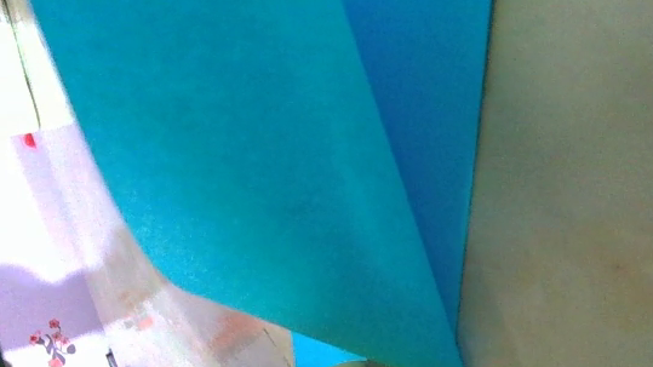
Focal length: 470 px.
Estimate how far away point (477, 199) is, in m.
0.06
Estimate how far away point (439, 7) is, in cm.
5.6
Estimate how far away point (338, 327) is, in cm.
7.1
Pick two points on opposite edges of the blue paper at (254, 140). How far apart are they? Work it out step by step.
Real span ≈ 3.7 cm
Edges: (111, 189), (374, 101)
Apparent span = √((374 - 111)² + (189 - 101)²) = 277 px
